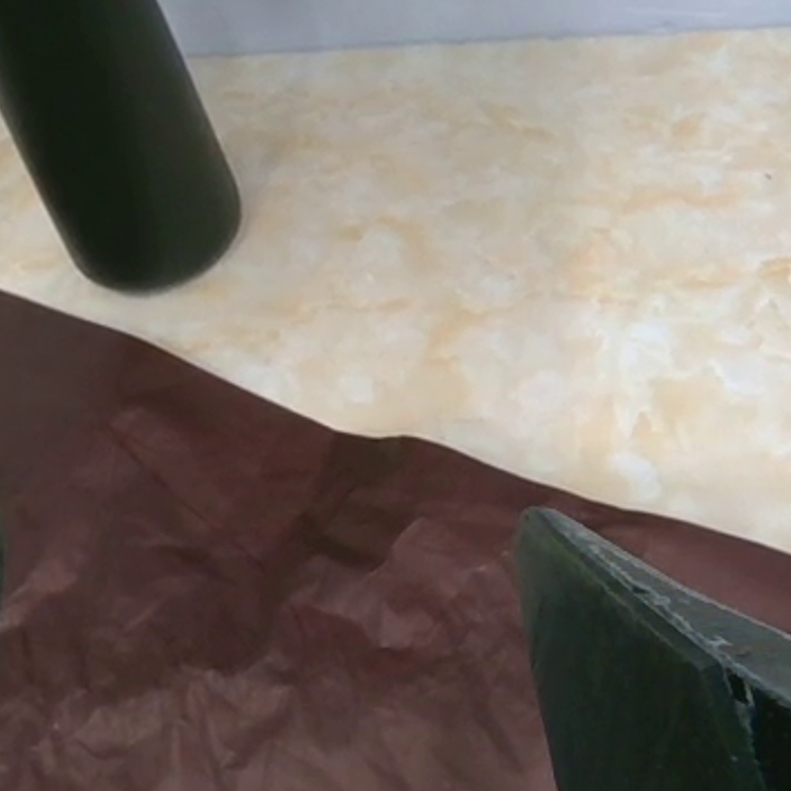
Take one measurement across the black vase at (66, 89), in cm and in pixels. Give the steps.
Real size ≈ 8.6 cm
Edge pixels: (6, 118), (172, 41)
Size in pixels = √((172 - 6)² + (118 - 41)²) = 183 px
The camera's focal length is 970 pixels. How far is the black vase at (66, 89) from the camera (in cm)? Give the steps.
Distance = focal length · real size / size in pixels = 970 · 8.6 / 183 = 45.6 cm
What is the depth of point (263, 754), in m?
0.358
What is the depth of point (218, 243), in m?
0.519
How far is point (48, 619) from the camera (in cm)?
41.8
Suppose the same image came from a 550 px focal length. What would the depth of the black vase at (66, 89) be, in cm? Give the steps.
Distance = focal length · real size / size in pixels = 550 · 8.6 / 183 = 25.8 cm
